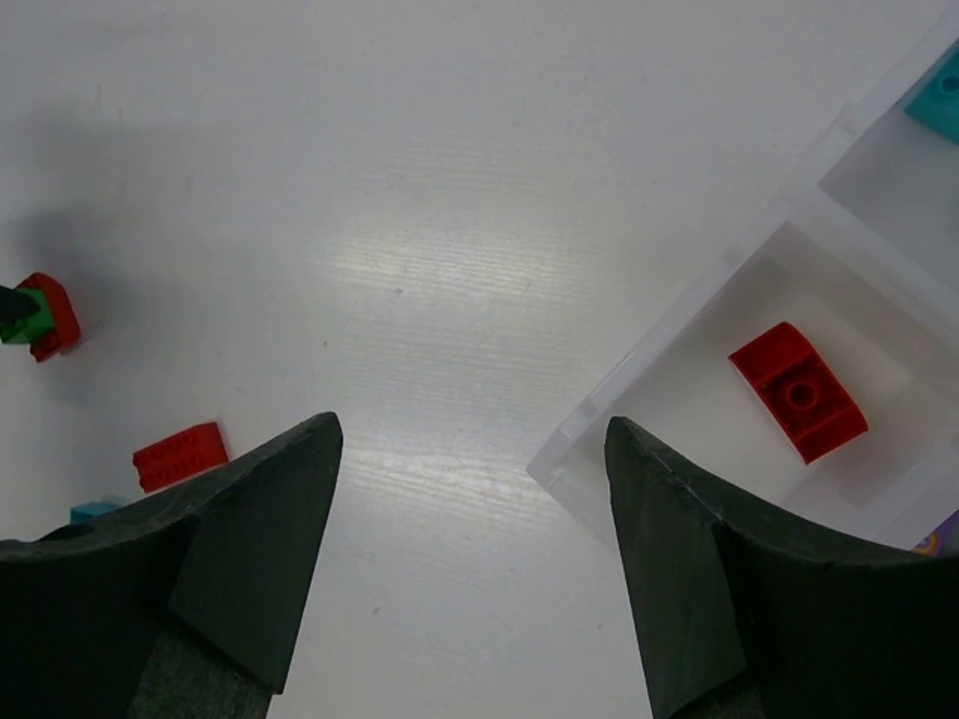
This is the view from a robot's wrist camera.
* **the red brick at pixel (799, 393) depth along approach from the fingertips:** 3.1 inches
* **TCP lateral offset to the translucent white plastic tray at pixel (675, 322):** Right by 3.2 inches
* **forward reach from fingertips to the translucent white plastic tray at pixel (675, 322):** 3.5 inches
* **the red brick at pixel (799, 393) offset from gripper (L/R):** Right by 5.7 inches
